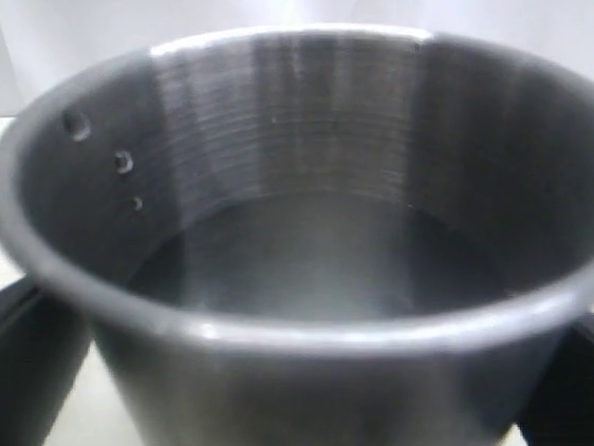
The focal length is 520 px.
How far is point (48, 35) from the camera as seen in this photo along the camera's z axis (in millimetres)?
344

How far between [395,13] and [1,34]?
0.265 meters

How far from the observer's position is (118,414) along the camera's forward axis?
0.184 m

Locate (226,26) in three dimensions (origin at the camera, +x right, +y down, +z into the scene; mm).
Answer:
(-48, -134, 348)

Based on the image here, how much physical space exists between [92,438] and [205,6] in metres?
0.267

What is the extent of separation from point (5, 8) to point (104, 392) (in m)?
0.271

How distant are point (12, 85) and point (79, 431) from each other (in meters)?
0.279

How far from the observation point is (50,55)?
1.155 feet

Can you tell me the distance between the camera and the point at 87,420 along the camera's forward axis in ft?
0.602

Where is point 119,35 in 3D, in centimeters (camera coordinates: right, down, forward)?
(-12.0, -12.7, 34.7)

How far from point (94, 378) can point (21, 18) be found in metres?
0.259

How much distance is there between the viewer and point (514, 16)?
35.7 centimetres

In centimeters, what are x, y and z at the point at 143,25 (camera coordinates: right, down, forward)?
(-10.3, -13.3, 34.4)

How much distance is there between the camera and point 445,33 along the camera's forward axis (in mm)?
361

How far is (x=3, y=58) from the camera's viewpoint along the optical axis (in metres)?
0.351

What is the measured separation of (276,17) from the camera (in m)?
0.345

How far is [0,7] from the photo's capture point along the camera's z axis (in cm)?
33.1
